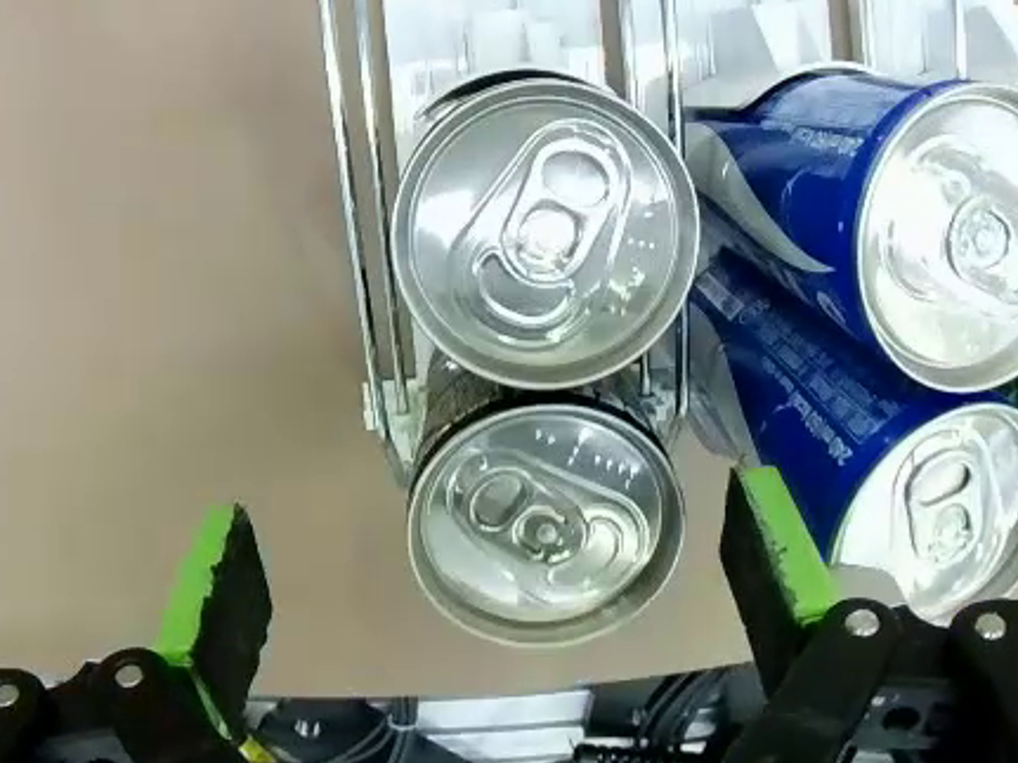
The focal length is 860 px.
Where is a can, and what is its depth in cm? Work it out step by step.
Position in the image: (546, 218)
Endpoints: (495, 380), (592, 88)
Span in the image = √((592 - 495)² + (380 - 88)²) = 308 px
Actual span ≈ 5.1 cm
Depth = focal length · actual span / span in the image = 860 · 5.1 / 308 = 14.2 cm
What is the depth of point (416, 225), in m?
0.140
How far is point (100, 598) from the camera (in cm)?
30.7
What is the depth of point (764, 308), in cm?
20.1
